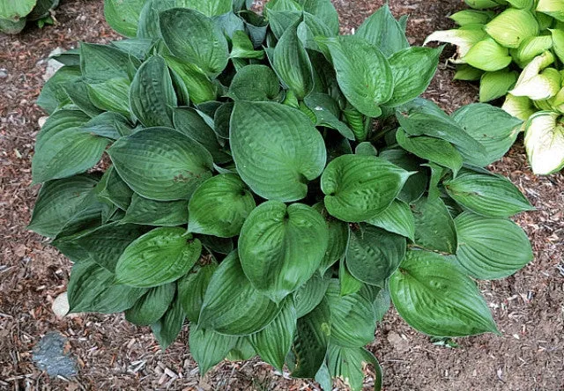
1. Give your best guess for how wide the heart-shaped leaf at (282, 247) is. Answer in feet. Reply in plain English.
0.5 ft wide.
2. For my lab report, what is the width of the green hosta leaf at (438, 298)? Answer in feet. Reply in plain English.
Something like 0.4 ft.
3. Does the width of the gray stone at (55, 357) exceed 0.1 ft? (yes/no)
yes
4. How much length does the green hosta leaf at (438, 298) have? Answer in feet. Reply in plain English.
Looks like 0.6 ft.
